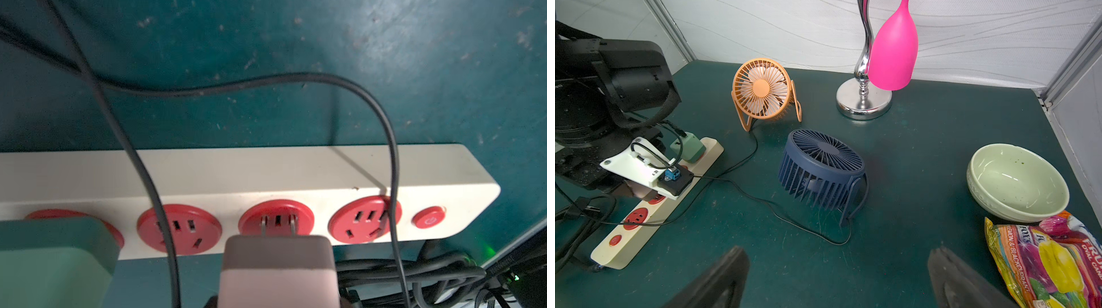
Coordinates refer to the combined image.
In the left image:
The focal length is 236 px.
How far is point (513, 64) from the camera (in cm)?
9.9
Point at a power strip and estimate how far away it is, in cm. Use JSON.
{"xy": [223, 176], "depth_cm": 10.0}
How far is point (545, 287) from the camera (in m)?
0.24
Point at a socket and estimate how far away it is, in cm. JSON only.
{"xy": [277, 209], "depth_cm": 10.1}
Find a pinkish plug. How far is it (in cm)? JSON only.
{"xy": [277, 290], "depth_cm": 7.8}
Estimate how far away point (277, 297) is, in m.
0.08
